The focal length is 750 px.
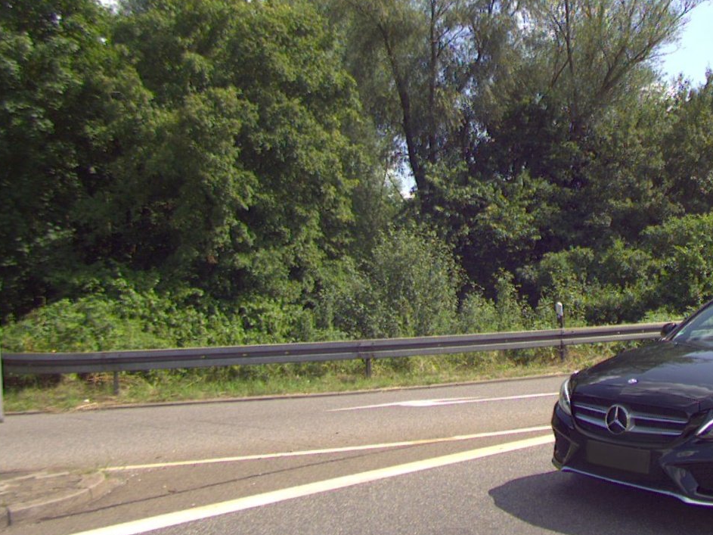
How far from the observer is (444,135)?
105ft

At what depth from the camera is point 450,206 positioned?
2901 centimetres

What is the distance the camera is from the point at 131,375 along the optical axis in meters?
13.5

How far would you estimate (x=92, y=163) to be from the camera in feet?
79.5

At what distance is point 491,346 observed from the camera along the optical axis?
13361 mm

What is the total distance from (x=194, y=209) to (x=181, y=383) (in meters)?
6.59

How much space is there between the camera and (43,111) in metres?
19.2

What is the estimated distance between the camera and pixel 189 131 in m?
17.4

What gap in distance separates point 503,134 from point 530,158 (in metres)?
2.30

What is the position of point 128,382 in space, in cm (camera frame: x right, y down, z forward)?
(-364, 180, 1281)

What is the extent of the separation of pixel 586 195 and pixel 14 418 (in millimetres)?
23594

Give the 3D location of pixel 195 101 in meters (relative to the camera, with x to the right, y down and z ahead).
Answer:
(-3.49, -3.53, 17.20)

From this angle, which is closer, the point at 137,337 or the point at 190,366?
the point at 190,366

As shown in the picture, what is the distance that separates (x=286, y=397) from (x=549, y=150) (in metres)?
21.6

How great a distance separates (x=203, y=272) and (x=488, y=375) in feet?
36.2

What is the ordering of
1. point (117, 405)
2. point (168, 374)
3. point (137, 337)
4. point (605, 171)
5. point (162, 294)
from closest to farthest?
point (117, 405) < point (168, 374) < point (137, 337) < point (162, 294) < point (605, 171)

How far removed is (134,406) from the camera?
1182 centimetres

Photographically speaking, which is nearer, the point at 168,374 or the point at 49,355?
the point at 49,355

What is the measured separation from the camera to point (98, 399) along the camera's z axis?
1219cm

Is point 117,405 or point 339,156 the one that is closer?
point 117,405

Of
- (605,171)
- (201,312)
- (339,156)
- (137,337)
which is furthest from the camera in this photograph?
(605,171)

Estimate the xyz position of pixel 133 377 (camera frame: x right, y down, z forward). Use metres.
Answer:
(-3.64, 1.76, 13.07)

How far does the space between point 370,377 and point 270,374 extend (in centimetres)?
180
